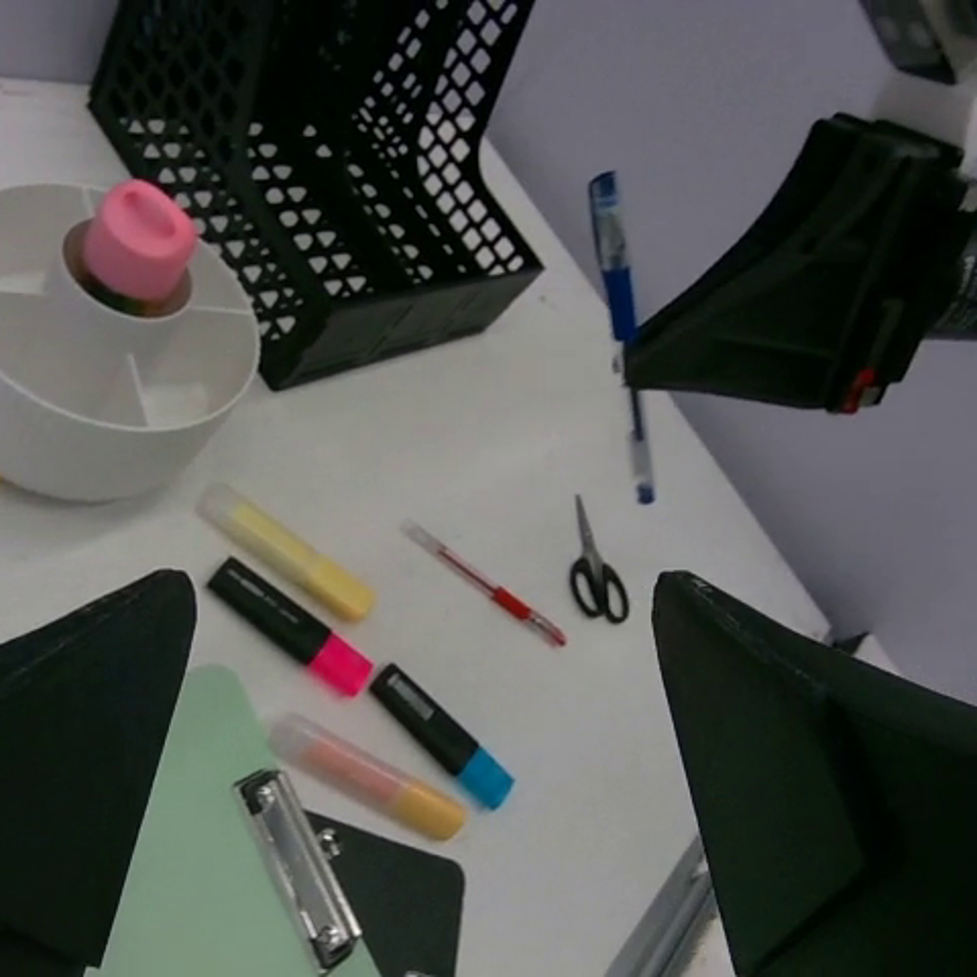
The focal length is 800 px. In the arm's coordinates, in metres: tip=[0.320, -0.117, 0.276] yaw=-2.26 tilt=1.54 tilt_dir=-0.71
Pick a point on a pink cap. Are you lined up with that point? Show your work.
Pink cap: at (141, 239)
Going straight down, the gripper lands at: (65, 871)
Offset right in the image ≈ -0.064 m (measured parallel to the ground, though from here the point appears right of the landing spot)
Offset up in the image ≈ 0.211 m
Image right, in the arm's axes = (cos(yaw), sin(yaw)) = (cos(-2.26), sin(-2.26)) = (-0.636, -0.772)
Image up, in the arm's axes = (-sin(yaw), cos(yaw)) = (0.772, -0.636)
Move = offset right · image right + offset up · image up = -0.064 · (-0.636, -0.772) + 0.211 · (0.772, -0.636) = (0.204, -0.085) m
Goal = tip + move = (0.320, -0.117) + (0.204, -0.085) = (0.524, -0.202) m
Length of the move = √(0.204² + (-0.085)²) = 0.221 m
Lined up (within 0.02 m)? 0.221 ≥ 0.02, so no
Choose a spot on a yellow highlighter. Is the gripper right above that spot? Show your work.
Yellow highlighter: at (222, 507)
Going straight down, the gripper lands at: (65, 871)
Offset right in the image ≈ 0.030 m
Offset up in the image ≈ 0.197 m
Image right, in the arm's axes = (cos(yaw), sin(yaw)) = (cos(-2.26), sin(-2.26)) = (-0.636, -0.772)
Image up, in the arm's axes = (-sin(yaw), cos(yaw)) = (0.772, -0.636)
Move = offset right · image right + offset up · image up = 0.030 · (-0.636, -0.772) + 0.197 · (0.772, -0.636) = (0.133, -0.148) m
Goal = tip + move = (0.320, -0.117) + (0.133, -0.148) = (0.453, -0.265) m
Length of the move = √(0.133² + (-0.148)²) = 0.199 m
Lined up (within 0.02 m)? 0.199 ≥ 0.02, so no
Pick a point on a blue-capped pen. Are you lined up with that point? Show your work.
Blue-capped pen: at (605, 208)
Going straight down, the gripper lands at: (65, 871)
Offset right in the image ≈ 0.066 m
Offset up in the image ≈ 0.170 m
Image right, in the arm's axes = (cos(yaw), sin(yaw)) = (cos(-2.26), sin(-2.26)) = (-0.636, -0.772)
Image up, in the arm's axes = (-sin(yaw), cos(yaw)) = (0.772, -0.636)
Move = offset right · image right + offset up · image up = 0.066 · (-0.636, -0.772) + 0.170 · (0.772, -0.636) = (0.089, -0.159) m
Goal = tip + move = (0.320, -0.117) + (0.089, -0.159) = (0.409, -0.276) m
Length of the move = √(0.089² + (-0.159)²) = 0.182 m
Lined up (within 0.02 m)? 0.182 ≥ 0.02, so no
